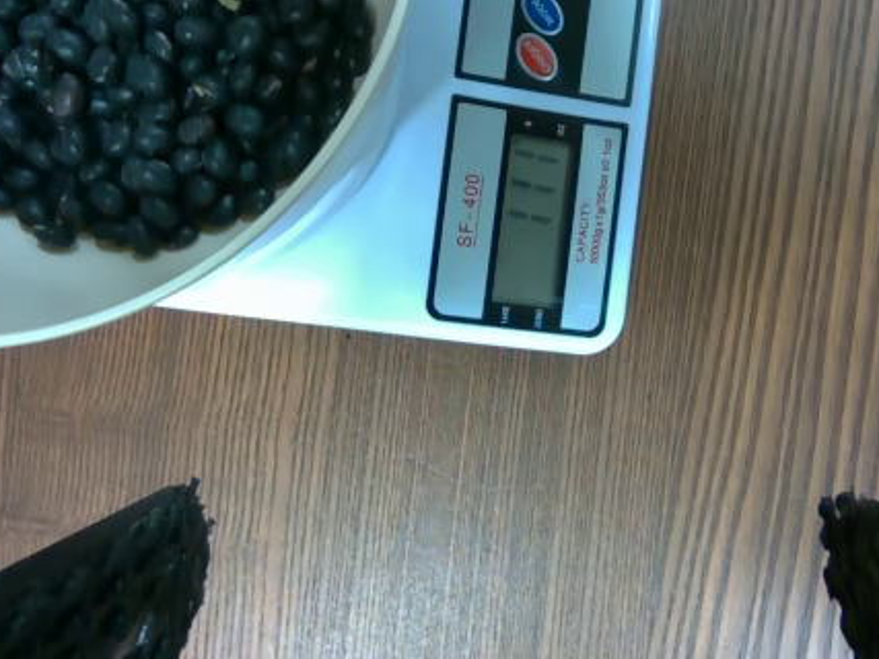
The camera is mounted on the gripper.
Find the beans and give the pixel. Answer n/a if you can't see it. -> (122, 83)
